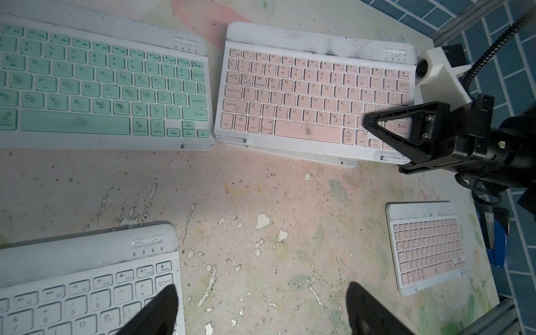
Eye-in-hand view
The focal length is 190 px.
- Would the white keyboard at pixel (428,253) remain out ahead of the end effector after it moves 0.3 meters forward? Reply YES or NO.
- NO
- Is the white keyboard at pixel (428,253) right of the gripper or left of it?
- right
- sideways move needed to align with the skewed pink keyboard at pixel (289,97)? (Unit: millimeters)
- right: 32 millimeters
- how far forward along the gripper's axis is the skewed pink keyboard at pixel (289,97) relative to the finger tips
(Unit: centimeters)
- 18.8 centimeters
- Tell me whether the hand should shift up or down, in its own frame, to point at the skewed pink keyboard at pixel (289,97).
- up
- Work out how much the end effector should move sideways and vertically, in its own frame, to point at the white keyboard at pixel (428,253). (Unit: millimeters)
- right: 326 millimeters / down: 209 millimeters
